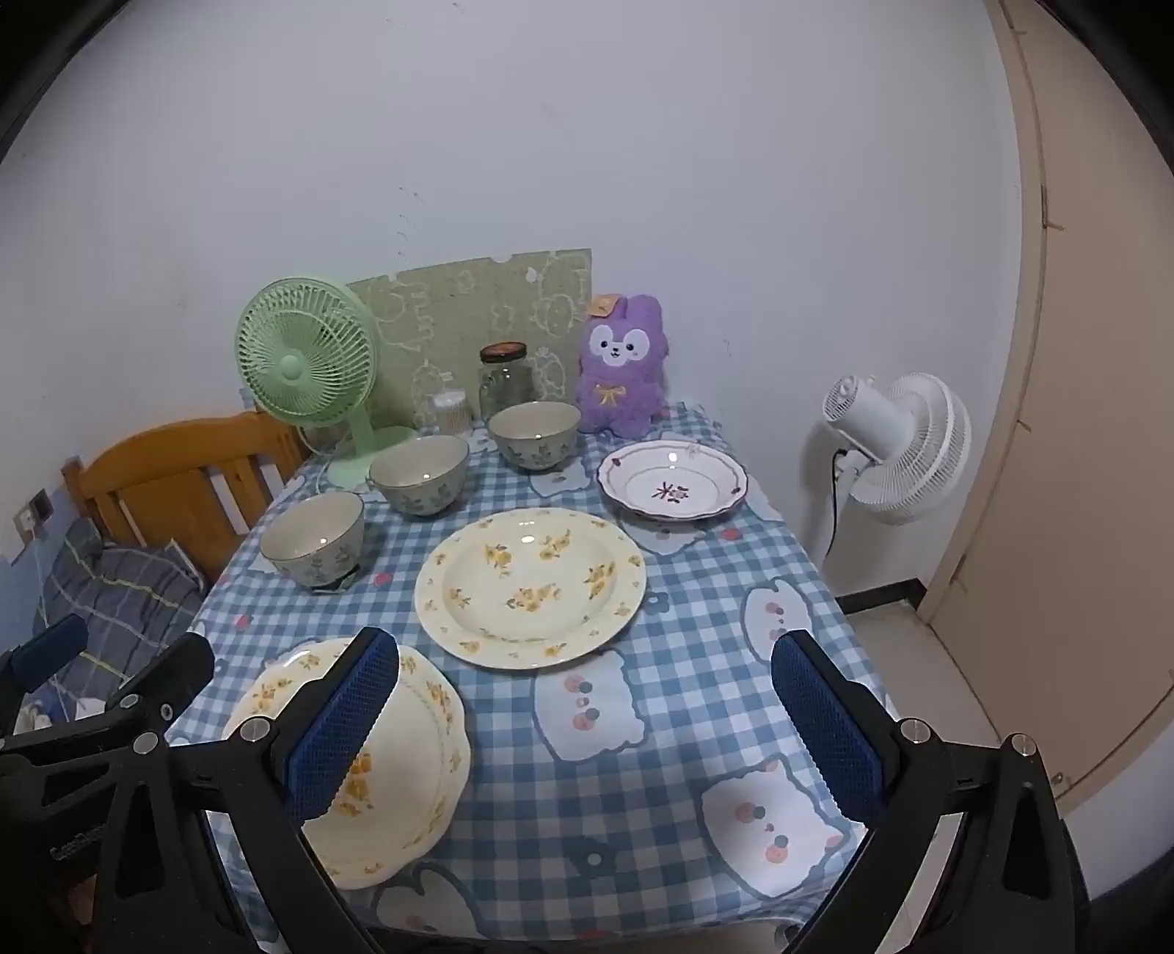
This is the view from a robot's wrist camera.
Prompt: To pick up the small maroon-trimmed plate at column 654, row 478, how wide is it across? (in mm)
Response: approx. 174 mm

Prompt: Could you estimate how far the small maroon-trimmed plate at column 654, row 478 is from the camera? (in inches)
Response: approx. 22.1 in

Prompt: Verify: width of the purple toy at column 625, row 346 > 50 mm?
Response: yes

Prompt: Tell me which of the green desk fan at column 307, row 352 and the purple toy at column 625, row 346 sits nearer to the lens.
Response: the green desk fan

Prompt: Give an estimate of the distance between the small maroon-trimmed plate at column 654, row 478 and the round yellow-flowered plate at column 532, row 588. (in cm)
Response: approx. 22.9 cm

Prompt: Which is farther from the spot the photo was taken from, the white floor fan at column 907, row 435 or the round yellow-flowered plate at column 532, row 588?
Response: the white floor fan

